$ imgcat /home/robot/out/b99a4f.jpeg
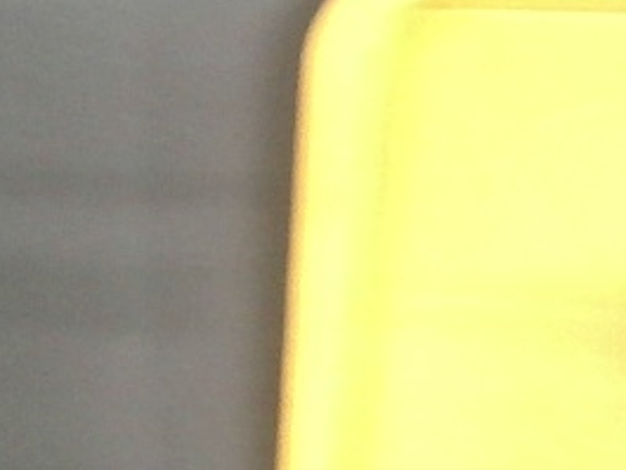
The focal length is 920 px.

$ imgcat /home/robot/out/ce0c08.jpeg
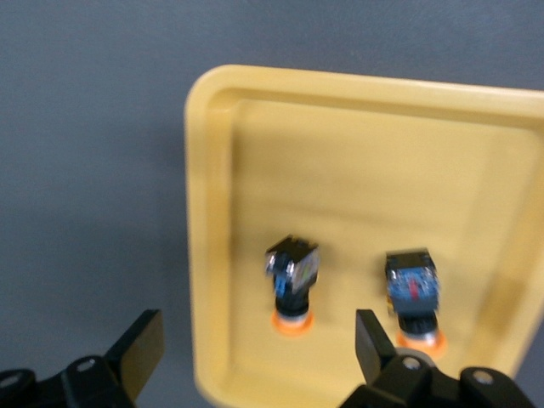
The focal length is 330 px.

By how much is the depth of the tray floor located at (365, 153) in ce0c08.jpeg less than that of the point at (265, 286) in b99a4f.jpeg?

4 in.

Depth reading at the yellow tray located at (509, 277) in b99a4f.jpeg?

13 in.

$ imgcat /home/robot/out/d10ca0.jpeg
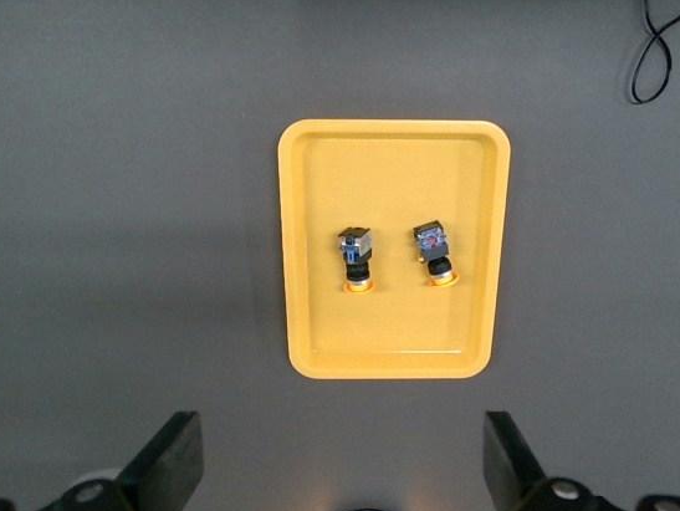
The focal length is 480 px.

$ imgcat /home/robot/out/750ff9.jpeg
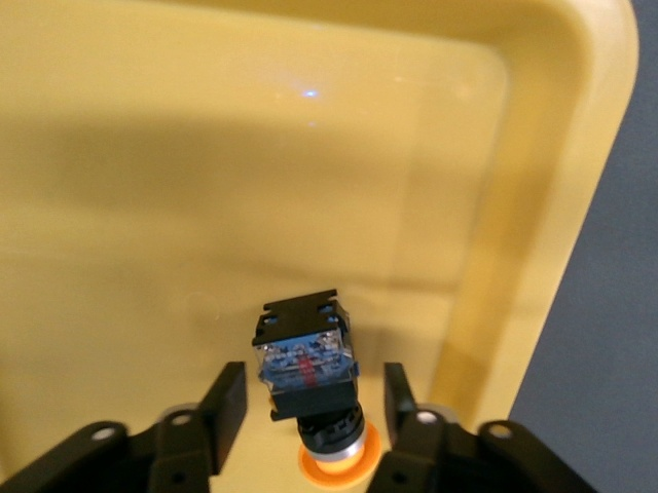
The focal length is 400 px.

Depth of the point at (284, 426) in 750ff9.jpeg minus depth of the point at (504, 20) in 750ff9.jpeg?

3 in.

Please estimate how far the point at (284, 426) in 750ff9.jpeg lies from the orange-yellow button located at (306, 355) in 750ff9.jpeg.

3 in.

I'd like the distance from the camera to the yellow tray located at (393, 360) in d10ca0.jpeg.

26 in.

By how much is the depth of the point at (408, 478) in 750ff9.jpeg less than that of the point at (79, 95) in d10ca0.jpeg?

19 in.

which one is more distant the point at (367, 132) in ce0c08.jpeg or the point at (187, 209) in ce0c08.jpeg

The point at (187, 209) in ce0c08.jpeg.

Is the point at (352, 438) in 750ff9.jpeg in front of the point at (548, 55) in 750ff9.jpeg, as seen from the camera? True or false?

False.

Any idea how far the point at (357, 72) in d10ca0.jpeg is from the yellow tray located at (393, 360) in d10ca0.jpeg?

15 in.

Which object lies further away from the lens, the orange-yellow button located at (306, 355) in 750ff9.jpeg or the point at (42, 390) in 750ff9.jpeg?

The point at (42, 390) in 750ff9.jpeg.

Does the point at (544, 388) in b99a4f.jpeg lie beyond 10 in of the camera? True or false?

True.

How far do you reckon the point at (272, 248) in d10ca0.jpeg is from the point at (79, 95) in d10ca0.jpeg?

11 in.

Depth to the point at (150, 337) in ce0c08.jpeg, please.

5 in.

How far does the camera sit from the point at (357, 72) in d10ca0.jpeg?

22 in.

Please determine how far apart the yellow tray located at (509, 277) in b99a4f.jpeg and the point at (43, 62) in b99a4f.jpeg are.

7 in.

